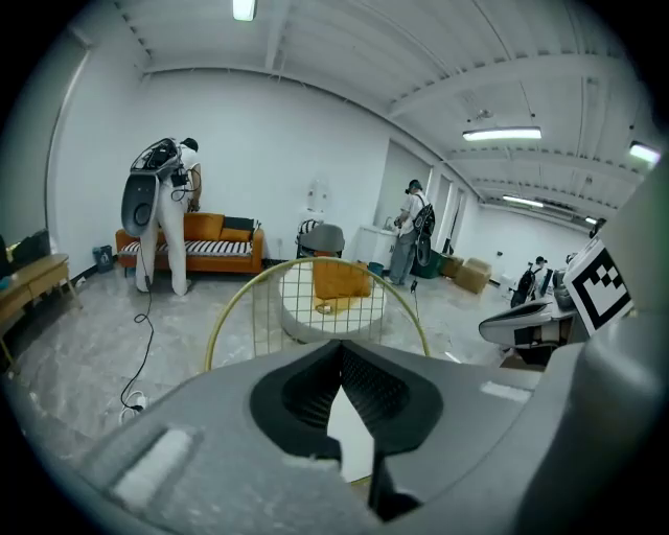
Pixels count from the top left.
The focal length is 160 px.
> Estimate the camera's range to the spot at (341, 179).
roughly 225 cm
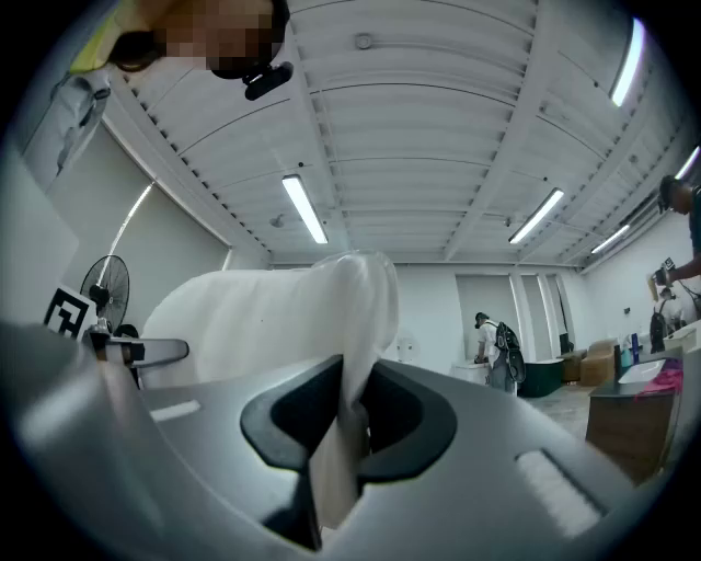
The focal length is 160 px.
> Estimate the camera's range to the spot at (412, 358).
roughly 245 cm
